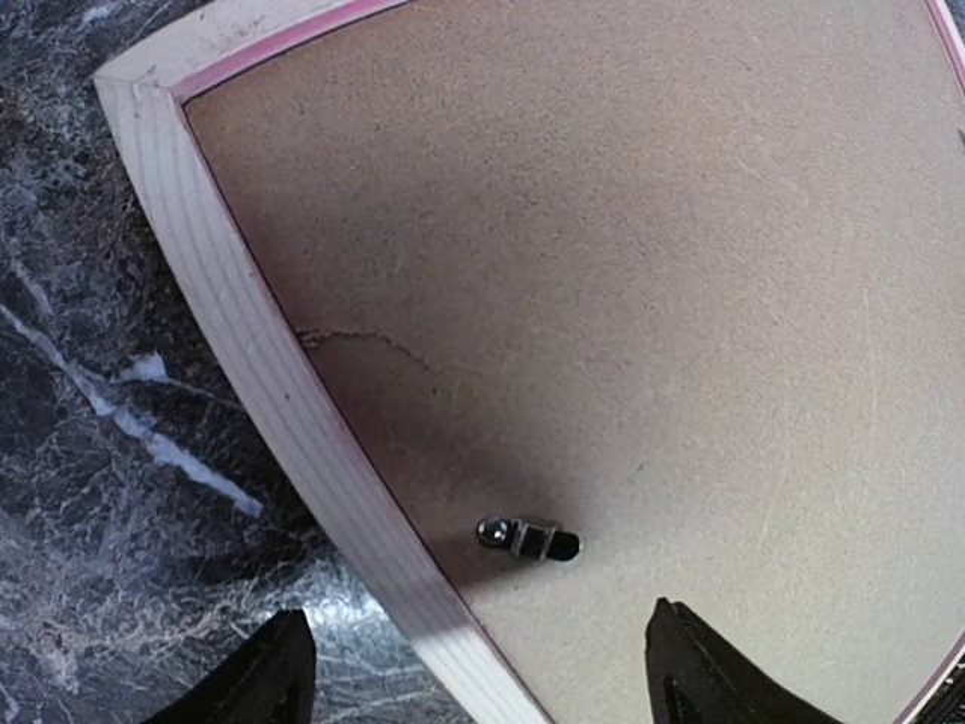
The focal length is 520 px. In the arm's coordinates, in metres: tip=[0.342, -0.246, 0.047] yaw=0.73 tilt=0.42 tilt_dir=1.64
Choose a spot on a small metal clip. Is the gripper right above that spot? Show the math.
Small metal clip: pixel (528, 539)
Going straight down, the gripper lands at: (448, 571)
Gap right in the picture: about 0.021 m
Gap up in the picture: about 0.007 m
Picture right, in the arm's axes = (cos(yaw), sin(yaw)) = (cos(0.73), sin(0.73)) = (0.745, 0.667)
Picture up, in the arm's axes = (-sin(yaw), cos(yaw)) = (-0.667, 0.745)
Move = gap right * picture right + gap up * picture up = 0.021 * (0.745, 0.667) + 0.007 * (-0.667, 0.745) = (0.011, 0.019) m
New position = tip + move = (0.342, -0.246) + (0.011, 0.019) = (0.353, -0.227) m
Distance to move = sqrt(0.011^2 + 0.019^2) = 0.022 m
Lined up (within 0.02 m)? 0.022 >= 0.02, so no
